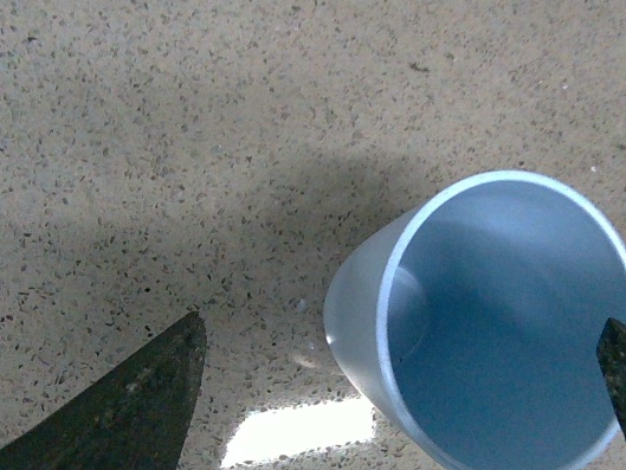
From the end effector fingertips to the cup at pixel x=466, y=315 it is 9.6 cm.
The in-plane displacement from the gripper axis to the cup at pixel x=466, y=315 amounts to 3.9 cm to the right and 5.0 cm down.
